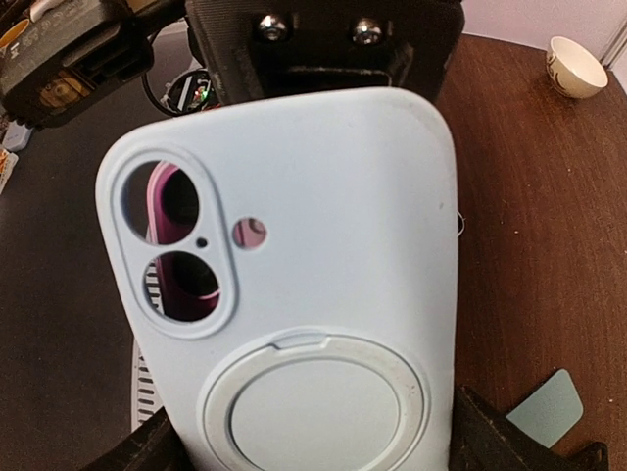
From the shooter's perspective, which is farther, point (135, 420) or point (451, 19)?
point (135, 420)

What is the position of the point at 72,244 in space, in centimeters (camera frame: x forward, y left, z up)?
(33.2, 30.3, -1.5)

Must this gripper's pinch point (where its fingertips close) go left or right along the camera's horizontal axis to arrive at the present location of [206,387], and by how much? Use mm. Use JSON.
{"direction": "left", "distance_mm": 26}

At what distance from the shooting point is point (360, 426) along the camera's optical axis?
6.9 centimetres

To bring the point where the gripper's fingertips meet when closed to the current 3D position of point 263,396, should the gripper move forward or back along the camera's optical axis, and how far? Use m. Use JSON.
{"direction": "back", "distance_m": 0.026}

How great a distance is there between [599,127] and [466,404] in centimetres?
58.4

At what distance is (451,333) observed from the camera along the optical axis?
0.224ft

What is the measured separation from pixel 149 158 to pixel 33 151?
0.553 metres

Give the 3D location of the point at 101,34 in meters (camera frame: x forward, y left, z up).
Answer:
(0.067, 0.060, 0.055)

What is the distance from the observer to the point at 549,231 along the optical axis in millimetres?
334

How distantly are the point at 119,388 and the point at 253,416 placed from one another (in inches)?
12.10

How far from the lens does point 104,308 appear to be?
12.05 inches

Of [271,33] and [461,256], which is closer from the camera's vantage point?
[271,33]

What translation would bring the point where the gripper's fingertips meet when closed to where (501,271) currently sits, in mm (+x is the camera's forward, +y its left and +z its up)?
(226, -194, 14)

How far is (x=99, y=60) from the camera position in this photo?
0.249ft

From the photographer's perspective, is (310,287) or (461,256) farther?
(461,256)

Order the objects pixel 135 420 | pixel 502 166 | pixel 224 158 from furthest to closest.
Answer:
pixel 502 166 → pixel 135 420 → pixel 224 158

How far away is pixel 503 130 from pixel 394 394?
431 mm

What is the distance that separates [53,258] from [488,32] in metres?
0.768

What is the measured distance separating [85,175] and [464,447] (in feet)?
1.573

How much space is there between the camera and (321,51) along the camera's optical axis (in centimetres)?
6.7

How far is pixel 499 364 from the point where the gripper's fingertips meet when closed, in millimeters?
274

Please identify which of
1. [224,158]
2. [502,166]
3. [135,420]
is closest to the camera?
[224,158]

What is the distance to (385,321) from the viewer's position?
64 millimetres

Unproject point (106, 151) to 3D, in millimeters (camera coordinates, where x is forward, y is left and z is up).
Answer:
(380, 288, 110)

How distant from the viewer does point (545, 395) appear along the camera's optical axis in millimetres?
262

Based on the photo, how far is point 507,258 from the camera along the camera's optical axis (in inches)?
12.72
